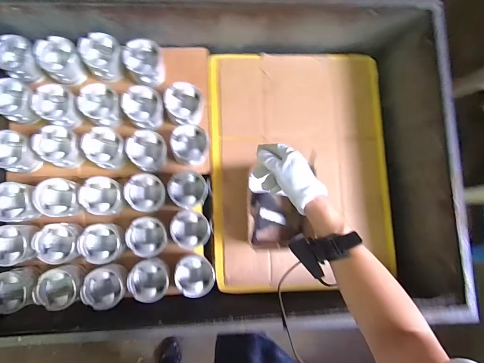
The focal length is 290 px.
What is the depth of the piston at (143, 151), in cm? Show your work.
Edge pixels: (146, 129), (146, 171)
Actual size: about 10.6 cm
Size in the image = 171 - 129 = 42 px
Depth = focal length * actual size / size in the image = 290 * 10.6 / 42 = 73.2 cm
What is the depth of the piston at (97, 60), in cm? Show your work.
Edge pixels: (103, 33), (103, 81)
Actual size: about 12.4 cm
Size in the image = 81 - 33 = 48 px
Depth = focal length * actual size / size in the image = 290 * 12.4 / 48 = 74.9 cm
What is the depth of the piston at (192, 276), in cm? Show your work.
Edge pixels: (194, 254), (194, 298)
Actual size: about 11.0 cm
Size in the image = 298 - 254 = 44 px
Depth = focal length * actual size / size in the image = 290 * 11.0 / 44 = 72.5 cm
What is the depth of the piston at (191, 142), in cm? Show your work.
Edge pixels: (188, 124), (188, 165)
Actual size: about 10.6 cm
Size in the image = 165 - 124 = 41 px
Depth = focal length * actual size / size in the image = 290 * 10.6 / 41 = 75.0 cm
